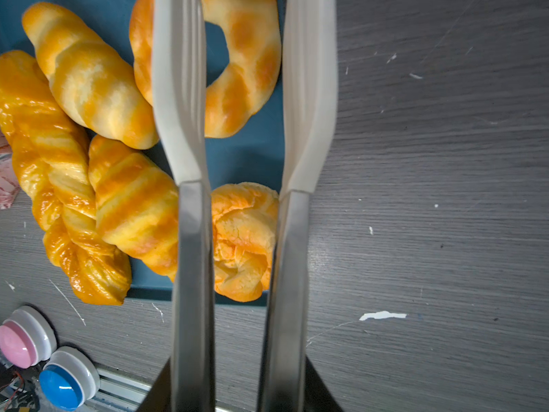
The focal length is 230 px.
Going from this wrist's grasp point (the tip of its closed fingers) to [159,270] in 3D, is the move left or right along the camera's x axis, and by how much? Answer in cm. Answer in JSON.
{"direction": "left", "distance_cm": 7.9}

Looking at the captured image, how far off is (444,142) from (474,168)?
2.4 centimetres

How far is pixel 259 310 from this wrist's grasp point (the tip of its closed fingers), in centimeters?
14.1

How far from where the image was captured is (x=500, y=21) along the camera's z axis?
14.7cm

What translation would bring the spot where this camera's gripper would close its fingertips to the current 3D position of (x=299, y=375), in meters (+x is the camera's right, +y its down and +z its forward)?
(0.022, -0.014, -0.037)

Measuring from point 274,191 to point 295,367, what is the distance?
13.1 centimetres

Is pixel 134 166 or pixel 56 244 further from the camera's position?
pixel 56 244

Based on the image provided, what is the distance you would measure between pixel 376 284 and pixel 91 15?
0.997 ft

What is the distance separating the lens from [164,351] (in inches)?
10.50

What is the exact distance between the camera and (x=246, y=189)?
0.157m

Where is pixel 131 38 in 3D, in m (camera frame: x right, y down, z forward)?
(-0.097, -0.107, 0.145)

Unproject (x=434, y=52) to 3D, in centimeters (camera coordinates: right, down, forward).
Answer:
(9.2, -8.5, 15.4)

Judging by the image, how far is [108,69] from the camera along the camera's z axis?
15.0 cm

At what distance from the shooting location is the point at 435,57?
15.4 centimetres

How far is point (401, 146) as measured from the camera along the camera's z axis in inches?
6.69

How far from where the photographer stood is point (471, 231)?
0.585 feet

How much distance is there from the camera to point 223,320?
23.7 cm

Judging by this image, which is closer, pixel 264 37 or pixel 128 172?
pixel 264 37

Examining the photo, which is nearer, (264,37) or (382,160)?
(264,37)

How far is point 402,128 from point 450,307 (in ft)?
0.429

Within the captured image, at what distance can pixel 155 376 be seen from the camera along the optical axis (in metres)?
0.282

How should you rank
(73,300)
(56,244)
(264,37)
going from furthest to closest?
(73,300), (56,244), (264,37)

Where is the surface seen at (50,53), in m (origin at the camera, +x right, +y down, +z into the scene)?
(-0.162, -0.104, 0.145)

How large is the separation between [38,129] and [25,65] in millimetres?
48

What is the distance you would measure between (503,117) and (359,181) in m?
0.081

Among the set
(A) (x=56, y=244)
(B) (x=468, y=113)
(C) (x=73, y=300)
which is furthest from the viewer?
(C) (x=73, y=300)

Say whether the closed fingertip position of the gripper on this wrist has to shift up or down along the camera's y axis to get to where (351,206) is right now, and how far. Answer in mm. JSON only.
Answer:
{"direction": "up", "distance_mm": 51}
